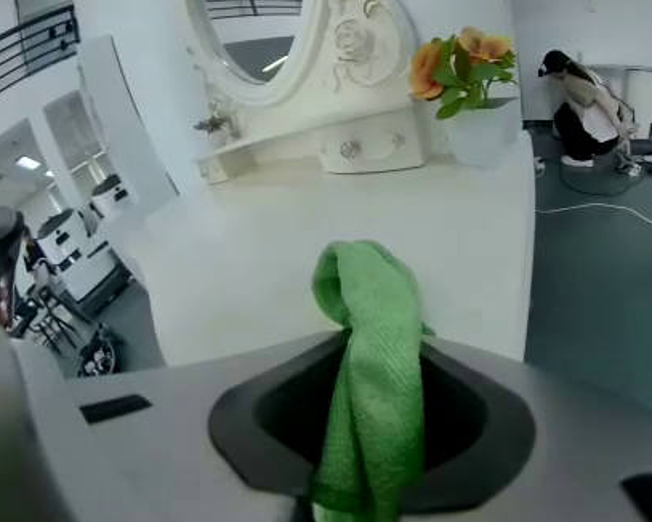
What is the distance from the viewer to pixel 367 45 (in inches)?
10.61

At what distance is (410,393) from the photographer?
0.082 meters

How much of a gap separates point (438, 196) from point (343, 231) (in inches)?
3.82

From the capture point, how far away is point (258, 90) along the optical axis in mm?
477

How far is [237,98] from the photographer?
0.535 meters

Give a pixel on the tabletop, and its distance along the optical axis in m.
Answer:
(346, 212), 0.249 m

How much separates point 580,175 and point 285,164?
184.3 centimetres

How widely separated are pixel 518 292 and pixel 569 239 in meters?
1.250

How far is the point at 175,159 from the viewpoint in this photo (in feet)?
4.232

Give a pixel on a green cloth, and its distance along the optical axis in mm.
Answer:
[372,389], 86 mm

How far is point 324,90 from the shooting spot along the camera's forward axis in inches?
15.05

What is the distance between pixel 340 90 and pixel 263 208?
9.81 inches

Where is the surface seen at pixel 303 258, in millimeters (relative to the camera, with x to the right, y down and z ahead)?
(-19, -2, 213)

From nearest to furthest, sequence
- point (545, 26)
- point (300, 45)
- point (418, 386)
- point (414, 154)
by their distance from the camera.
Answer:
point (418, 386)
point (414, 154)
point (300, 45)
point (545, 26)

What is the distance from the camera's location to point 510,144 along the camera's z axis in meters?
0.191

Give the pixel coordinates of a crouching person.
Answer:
(590, 116)

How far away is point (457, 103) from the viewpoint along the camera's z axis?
161 millimetres

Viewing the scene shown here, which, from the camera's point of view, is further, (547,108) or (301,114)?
(547,108)

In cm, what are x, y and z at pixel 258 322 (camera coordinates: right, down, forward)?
(-4.7, 4.3, 17.3)

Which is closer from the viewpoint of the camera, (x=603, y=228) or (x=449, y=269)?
(x=449, y=269)
